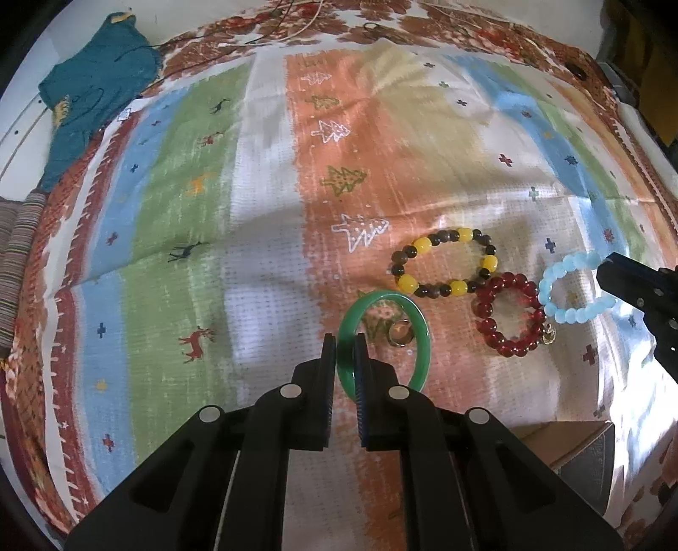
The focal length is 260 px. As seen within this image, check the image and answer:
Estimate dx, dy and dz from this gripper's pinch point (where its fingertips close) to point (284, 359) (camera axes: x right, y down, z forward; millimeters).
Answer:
(-39, 18, 34)

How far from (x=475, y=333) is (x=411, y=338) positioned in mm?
52

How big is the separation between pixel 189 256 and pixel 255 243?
0.06m

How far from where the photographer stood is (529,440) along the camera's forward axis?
0.442 ft

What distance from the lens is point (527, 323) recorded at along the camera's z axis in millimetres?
175

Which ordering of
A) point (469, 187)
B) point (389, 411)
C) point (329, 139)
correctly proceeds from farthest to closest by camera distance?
point (329, 139) → point (469, 187) → point (389, 411)

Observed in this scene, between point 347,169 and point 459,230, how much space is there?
11.5 cm

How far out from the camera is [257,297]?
6.97 inches

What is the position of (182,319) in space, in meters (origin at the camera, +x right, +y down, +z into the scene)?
(-0.126, 0.031, 0.174)

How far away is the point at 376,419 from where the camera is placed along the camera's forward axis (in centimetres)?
6.9

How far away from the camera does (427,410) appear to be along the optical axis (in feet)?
0.22

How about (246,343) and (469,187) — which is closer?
(246,343)

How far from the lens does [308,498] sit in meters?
0.13

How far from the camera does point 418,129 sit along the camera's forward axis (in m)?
0.25

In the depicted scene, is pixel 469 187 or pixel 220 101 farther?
pixel 220 101

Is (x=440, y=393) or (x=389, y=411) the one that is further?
(x=440, y=393)

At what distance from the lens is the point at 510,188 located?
0.21 metres

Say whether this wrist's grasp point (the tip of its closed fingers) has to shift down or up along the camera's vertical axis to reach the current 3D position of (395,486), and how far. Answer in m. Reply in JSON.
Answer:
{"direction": "down", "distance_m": 0.106}

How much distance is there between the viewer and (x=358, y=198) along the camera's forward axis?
0.21 m

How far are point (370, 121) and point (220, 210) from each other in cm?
18.5

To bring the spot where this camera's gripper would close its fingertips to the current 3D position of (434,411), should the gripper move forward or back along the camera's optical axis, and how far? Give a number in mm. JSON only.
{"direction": "back", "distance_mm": 65}

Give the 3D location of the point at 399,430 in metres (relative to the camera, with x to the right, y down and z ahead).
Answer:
(0.016, 0.043, 0.065)

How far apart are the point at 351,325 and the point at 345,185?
142 millimetres

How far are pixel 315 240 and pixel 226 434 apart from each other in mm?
148

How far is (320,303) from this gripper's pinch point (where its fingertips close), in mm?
55

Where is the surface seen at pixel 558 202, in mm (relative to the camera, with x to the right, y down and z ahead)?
(234, -84, 204)

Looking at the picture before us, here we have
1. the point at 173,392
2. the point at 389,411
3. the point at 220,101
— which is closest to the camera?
the point at 389,411
